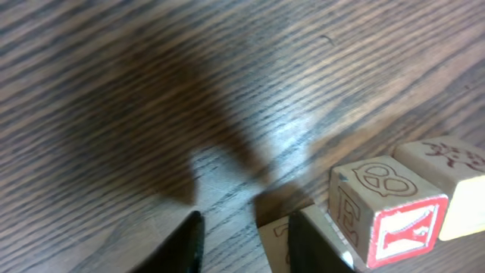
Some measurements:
Moving the center of a region of interest from the small wooden block at (447, 160) over to the cream-faced block at (273, 231), is the horizontal move to the left or right?
A) right
B) left
Answer:
B) left
Turning the picture 90 degrees anticlockwise into portrait, which half would hold the small wooden block at (447, 160), the bottom or top?
A) bottom
B) top
Answer:
B) top
